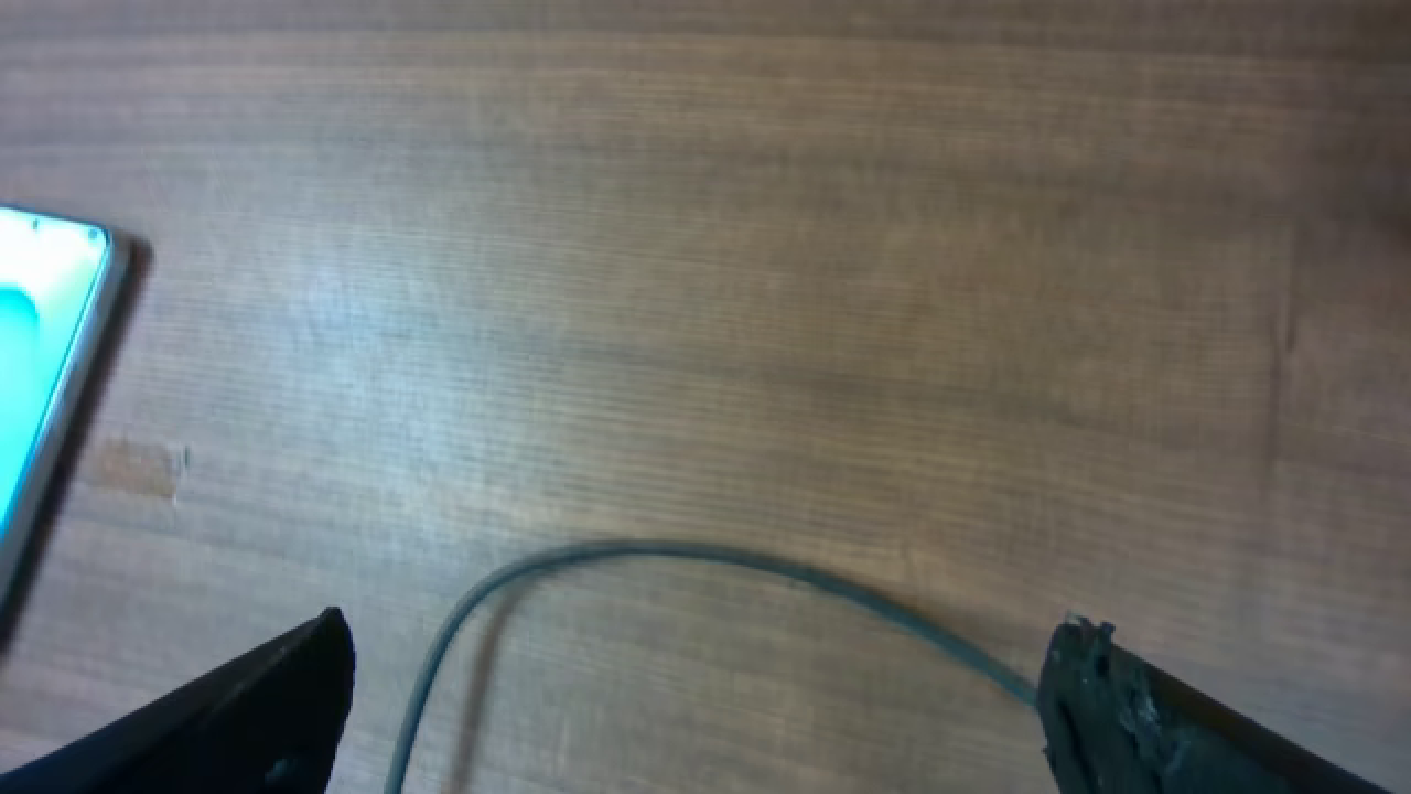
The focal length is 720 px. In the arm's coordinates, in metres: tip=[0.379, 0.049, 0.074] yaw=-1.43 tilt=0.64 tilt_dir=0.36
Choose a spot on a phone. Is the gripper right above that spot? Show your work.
Phone: at (60, 254)
Where the gripper would land: (754, 603)
Error right in the picture ~ -0.220 m
Error up in the picture ~ 0.104 m
Picture right, in the arm's axes = (cos(yaw), sin(yaw)) = (cos(-1.43), sin(-1.43)) = (0.140, -0.990)
Picture up, in the arm's axes = (-sin(yaw), cos(yaw)) = (0.990, 0.140)
Move = error right * picture right + error up * picture up = -0.220 * (0.140, -0.990) + 0.104 * (0.990, 0.140) = (0.072, 0.232) m
Goal = tip + move = (0.379, 0.049) + (0.072, 0.232) = (0.451, 0.281) m
Distance to move = sqrt(0.072**2 + 0.232**2) = 0.243 m
Lined up (within 0.02 m)? 0.243 >= 0.02, so no
